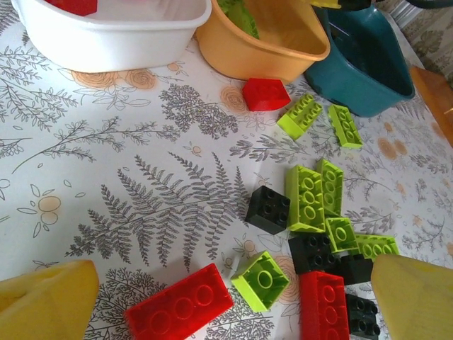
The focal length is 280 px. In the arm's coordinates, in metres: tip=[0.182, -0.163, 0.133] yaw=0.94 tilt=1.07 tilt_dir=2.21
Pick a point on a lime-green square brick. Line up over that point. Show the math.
Lime-green square brick: pixel (261, 280)
Going straight down, the gripper lands at: (159, 300)
Gap right in the image ≈ 0.079 m
Gap up in the image ≈ 0.018 m
Image right, in the arm's axes = (cos(yaw), sin(yaw)) = (cos(0.94), sin(0.94)) = (0.590, 0.808)
Image up, in the arm's axes = (-sin(yaw), cos(yaw)) = (-0.808, 0.590)
Move = gap right × image right + gap up × image up = 0.079 × (0.590, 0.808) + 0.018 × (-0.808, 0.590) = (0.032, 0.074) m
Target = tip + move = (0.182, -0.163) + (0.032, 0.074) = (0.214, -0.089) m
Distance to move = √(0.032² + 0.074²) = 0.081 m
Already lined up (within 0.02 m)? 0.081 ≥ 0.02, so no
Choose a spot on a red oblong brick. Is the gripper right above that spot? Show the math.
Red oblong brick: pixel (180, 306)
Going straight down, the gripper lands at: (159, 300)
Gap right in the image ≈ 0.014 m
Gap up in the image ≈ -0.004 m
Image right, in the arm's axes = (cos(yaw), sin(yaw)) = (cos(0.94), sin(0.94)) = (0.590, 0.808)
Image up, in the arm's axes = (-sin(yaw), cos(yaw)) = (-0.808, 0.590)
Move = gap right × image right + gap up × image up = 0.014 × (0.590, 0.808) + (-0.004) × (-0.808, 0.590) = (0.011, 0.009) m
Target = tip + move = (0.182, -0.163) + (0.011, 0.009) = (0.193, -0.154) m
Distance to move = √(0.011² + 0.009²) = 0.014 m
Lined up (within 0.02 m)? 0.014 < 0.02, so yes
